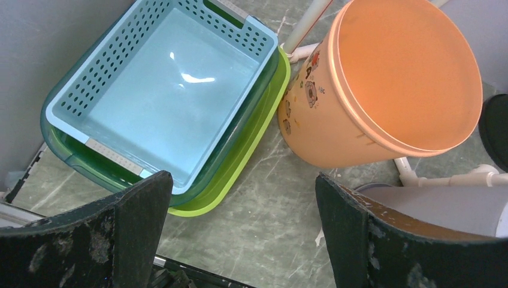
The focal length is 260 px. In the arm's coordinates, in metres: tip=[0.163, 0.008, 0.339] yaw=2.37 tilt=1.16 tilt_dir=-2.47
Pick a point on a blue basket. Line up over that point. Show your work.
Blue basket: pixel (147, 103)
Where the gripper would land: (198, 198)
Gap right in the image ≈ -0.094 m
Gap up in the image ≈ 0.155 m
Image right, in the arm's axes = (cos(yaw), sin(yaw)) = (cos(2.37), sin(2.37)) = (-0.717, 0.697)
Image up, in the arm's axes = (-sin(yaw), cos(yaw)) = (-0.697, -0.717)
Move = gap right × image right + gap up × image up = -0.094 × (-0.717, 0.697) + 0.155 × (-0.697, -0.717) = (-0.041, -0.177) m
Goal = tip + move = (0.163, 0.008) + (-0.041, -0.177) = (0.122, -0.169) m
Length of the move = √((-0.041)² + (-0.177)²) = 0.182 m
Already lined up (within 0.02 m)? 0.182 ≥ 0.02, so no
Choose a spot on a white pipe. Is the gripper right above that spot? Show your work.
White pipe: pixel (305, 24)
Where the gripper would land: (198, 198)
Gap right in the image ≈ 0.150 m
Gap up in the image ≈ 0.287 m
Image right, in the arm's axes = (cos(yaw), sin(yaw)) = (cos(2.37), sin(2.37)) = (-0.717, 0.697)
Image up, in the arm's axes = (-sin(yaw), cos(yaw)) = (-0.697, -0.717)
Move = gap right × image right + gap up × image up = 0.150 × (-0.717, 0.697) + 0.287 × (-0.697, -0.717) = (-0.308, -0.101) m
Goal = tip + move = (0.163, 0.008) + (-0.308, -0.101) = (-0.145, -0.093) m
Length of the move = √((-0.308)² + (-0.101)²) = 0.324 m
Lined up (within 0.02 m)? 0.324 ≥ 0.02, so no
